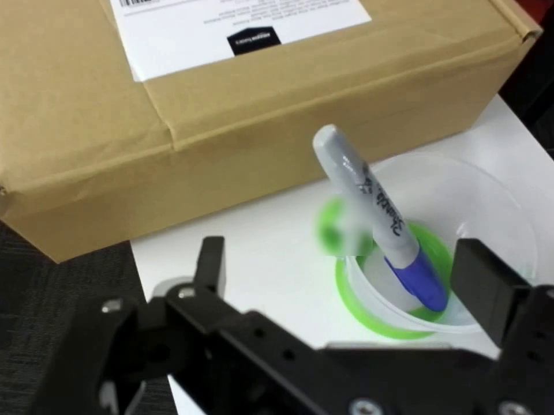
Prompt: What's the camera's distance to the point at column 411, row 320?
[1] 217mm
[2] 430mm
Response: 1

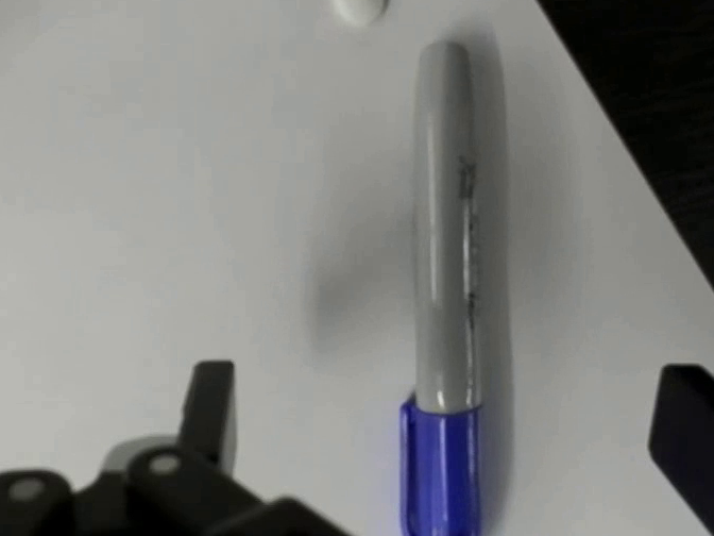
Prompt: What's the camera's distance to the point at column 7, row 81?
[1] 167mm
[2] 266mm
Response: 1

